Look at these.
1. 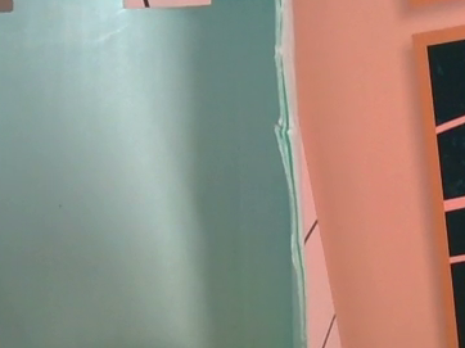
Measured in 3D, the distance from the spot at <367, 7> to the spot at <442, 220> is 0.202 meters.
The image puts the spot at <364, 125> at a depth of 0.452 meters.
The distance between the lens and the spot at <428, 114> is 0.429 meters.
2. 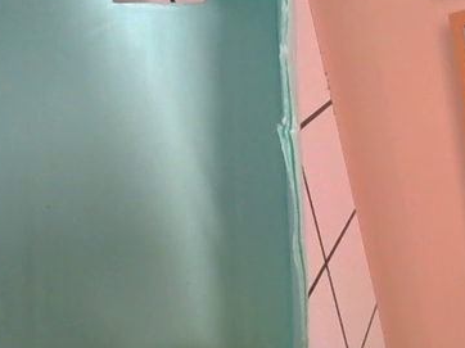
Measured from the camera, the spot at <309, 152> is 0.366 meters away.
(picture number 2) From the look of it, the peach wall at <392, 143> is 0.447 meters from the camera.
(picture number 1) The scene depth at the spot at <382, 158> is 0.454 meters.
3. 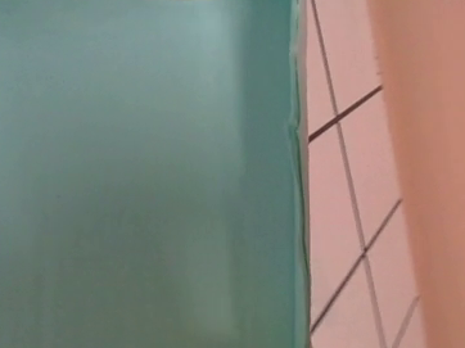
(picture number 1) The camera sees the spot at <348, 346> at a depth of 0.519 meters.
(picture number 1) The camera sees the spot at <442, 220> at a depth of 0.450 meters.
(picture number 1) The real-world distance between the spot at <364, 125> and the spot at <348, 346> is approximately 0.236 meters.
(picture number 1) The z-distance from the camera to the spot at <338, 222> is 0.485 meters.
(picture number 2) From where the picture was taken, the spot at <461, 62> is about 0.402 meters away.
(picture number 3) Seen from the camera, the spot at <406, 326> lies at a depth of 0.425 meters.
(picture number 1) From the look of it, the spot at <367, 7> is 0.423 meters from the camera.
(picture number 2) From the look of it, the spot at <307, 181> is 0.354 meters from the camera.
